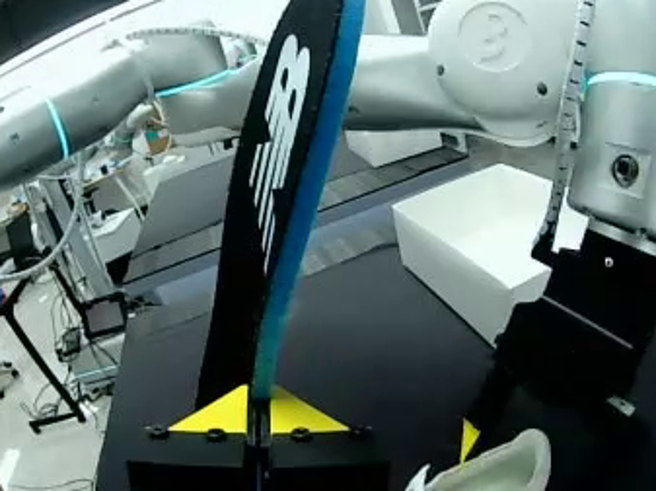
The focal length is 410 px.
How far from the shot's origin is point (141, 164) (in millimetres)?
4155

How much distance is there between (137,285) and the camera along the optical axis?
120.3cm

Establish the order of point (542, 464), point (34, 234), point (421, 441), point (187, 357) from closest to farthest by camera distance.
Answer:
1. point (542, 464)
2. point (421, 441)
3. point (187, 357)
4. point (34, 234)

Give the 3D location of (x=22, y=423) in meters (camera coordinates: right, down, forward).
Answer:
(-1.719, 1.070, 1.716)

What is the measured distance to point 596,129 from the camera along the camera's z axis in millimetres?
180

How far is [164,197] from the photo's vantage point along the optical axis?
2.04 metres

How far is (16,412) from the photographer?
180.7 centimetres

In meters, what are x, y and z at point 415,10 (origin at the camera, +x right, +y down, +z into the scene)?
(1.201, -2.891, 4.452)

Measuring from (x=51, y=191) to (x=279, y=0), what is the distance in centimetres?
363.3

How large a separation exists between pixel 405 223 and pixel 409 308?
0.540ft

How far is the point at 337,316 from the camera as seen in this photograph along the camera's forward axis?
2.608 feet

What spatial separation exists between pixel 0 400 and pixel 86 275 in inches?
48.07

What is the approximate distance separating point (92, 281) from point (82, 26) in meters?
3.42

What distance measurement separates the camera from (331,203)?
1338 millimetres

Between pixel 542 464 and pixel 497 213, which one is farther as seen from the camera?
pixel 497 213

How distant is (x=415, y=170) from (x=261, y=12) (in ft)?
12.26

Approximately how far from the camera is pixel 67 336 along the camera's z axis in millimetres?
1770

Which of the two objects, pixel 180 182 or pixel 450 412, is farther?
pixel 180 182

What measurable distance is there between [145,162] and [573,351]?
15.166ft

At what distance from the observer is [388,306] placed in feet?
2.56

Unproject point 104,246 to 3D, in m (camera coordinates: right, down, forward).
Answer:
(-1.432, 0.011, 2.355)

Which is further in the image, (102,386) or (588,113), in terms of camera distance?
(102,386)

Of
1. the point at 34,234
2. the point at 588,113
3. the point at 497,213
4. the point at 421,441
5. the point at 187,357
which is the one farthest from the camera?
the point at 34,234
